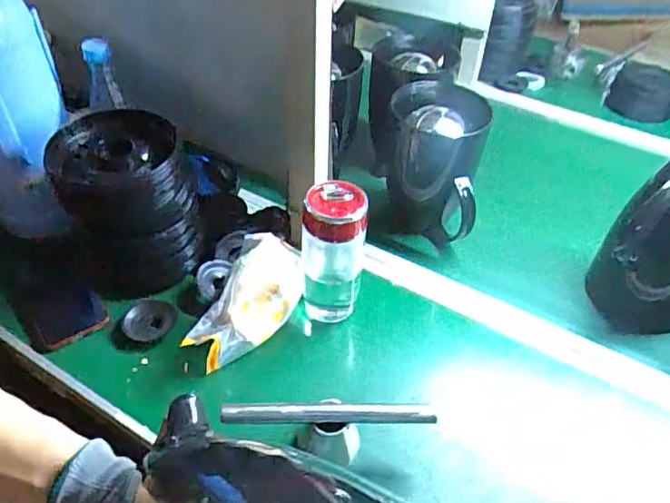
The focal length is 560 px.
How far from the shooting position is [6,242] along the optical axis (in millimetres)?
810

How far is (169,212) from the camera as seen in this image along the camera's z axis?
25.36 inches

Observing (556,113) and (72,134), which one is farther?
(556,113)

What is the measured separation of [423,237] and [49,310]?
1.949ft

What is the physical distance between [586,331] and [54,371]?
0.66 metres

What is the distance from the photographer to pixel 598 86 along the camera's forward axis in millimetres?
1230

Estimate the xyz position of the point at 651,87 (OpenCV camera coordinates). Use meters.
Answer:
(0.615, -0.319, 1.079)

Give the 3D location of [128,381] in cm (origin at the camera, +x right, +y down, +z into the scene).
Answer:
(-22.8, 14.4, 61.3)

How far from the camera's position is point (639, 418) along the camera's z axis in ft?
2.10

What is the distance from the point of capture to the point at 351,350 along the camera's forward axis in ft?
2.17

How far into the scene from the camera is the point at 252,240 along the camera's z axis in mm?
696

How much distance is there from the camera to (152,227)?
2.123ft

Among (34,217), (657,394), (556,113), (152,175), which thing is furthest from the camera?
(556,113)

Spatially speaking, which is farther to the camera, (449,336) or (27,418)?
(449,336)

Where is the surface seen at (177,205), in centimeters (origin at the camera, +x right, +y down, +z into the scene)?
(-18.7, -5.4, 65.9)

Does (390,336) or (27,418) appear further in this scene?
(390,336)

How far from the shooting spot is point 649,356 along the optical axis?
712 mm

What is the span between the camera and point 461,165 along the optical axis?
2.419 feet

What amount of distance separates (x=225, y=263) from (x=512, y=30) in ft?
2.88

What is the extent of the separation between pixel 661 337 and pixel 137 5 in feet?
2.69

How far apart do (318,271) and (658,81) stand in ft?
2.78

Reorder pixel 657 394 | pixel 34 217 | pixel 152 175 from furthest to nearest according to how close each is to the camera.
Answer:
pixel 34 217
pixel 657 394
pixel 152 175

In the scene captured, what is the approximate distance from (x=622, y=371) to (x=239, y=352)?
46.0 centimetres
